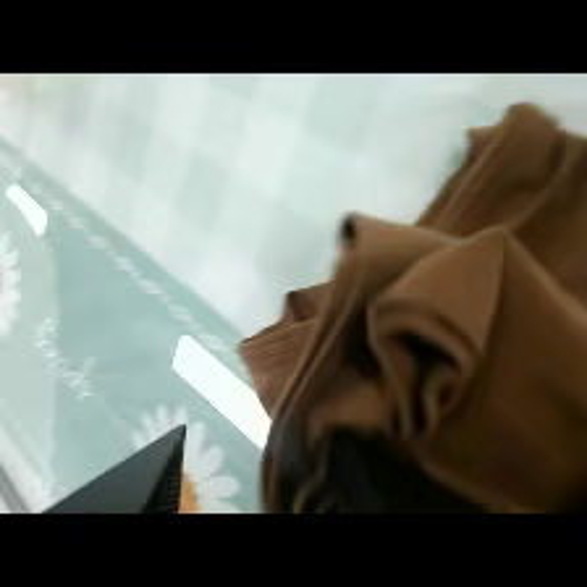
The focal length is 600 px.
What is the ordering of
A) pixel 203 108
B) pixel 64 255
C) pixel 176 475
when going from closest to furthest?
pixel 176 475 → pixel 203 108 → pixel 64 255

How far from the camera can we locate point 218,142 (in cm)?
34.3

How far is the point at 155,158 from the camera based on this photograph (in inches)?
15.16

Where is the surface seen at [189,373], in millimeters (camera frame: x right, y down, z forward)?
(-42, 30, 385)

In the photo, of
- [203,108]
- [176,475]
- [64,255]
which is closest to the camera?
[176,475]

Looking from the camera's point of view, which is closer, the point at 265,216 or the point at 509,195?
the point at 509,195

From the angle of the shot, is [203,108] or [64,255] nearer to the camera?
[203,108]

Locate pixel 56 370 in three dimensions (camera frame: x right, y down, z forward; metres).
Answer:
(-0.170, 0.038, 0.515)

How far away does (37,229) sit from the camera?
51.1 cm

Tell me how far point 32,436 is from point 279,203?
1.211 ft

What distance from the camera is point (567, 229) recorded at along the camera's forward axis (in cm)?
21.7

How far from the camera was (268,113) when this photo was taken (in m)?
0.31

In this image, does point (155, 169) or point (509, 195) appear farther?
point (155, 169)

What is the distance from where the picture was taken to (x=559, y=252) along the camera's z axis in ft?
0.71

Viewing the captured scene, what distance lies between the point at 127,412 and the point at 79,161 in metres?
0.19

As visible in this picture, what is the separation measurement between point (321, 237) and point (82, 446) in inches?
11.82

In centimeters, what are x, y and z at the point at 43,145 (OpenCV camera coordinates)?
(-17.0, -14.6, 48.5)

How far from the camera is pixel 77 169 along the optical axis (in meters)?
0.45

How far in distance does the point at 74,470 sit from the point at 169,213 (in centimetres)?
25.2

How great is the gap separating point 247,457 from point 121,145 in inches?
8.86

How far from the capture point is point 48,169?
48.4 centimetres

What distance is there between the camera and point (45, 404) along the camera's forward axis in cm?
53.5

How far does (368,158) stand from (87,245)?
10.05 inches
